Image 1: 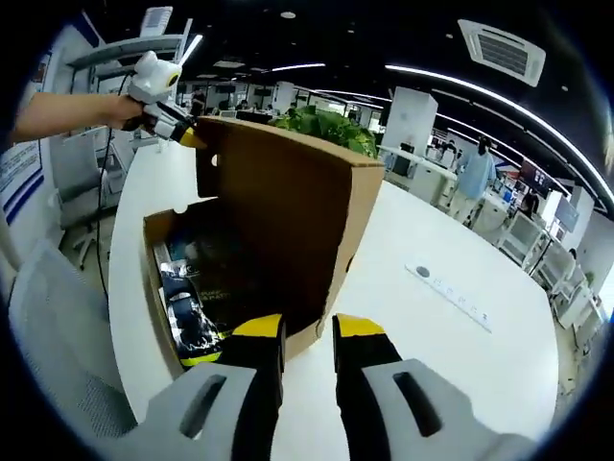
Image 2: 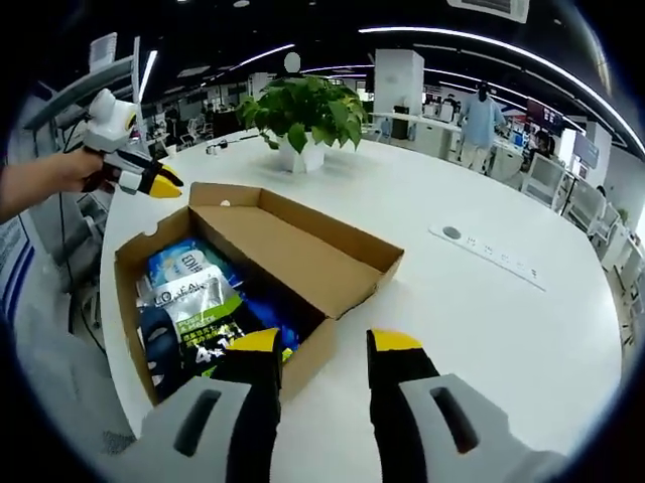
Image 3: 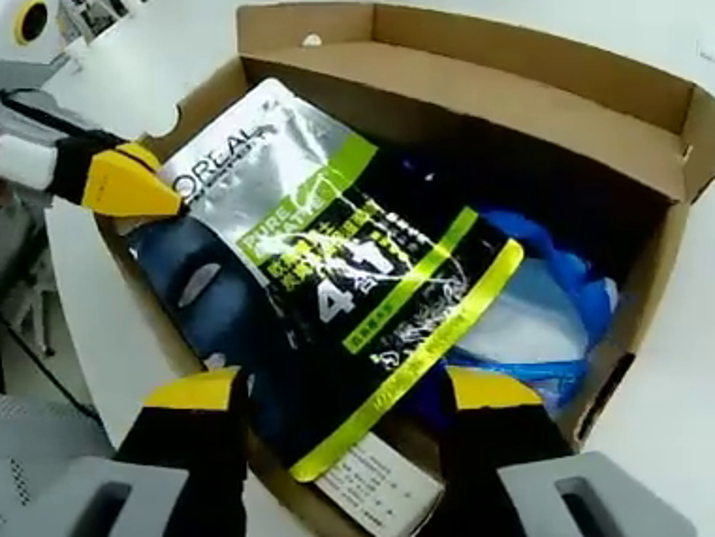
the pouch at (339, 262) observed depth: 15 centimeters
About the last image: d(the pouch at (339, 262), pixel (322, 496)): 9 centimeters
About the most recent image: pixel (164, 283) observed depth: 16 centimeters
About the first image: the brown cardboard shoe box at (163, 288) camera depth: 19 centimeters
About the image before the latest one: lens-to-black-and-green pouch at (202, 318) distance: 17 centimeters
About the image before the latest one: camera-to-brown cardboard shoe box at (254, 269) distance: 20 centimeters
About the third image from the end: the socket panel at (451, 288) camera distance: 38 centimeters
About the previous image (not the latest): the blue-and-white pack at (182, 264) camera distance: 25 centimeters
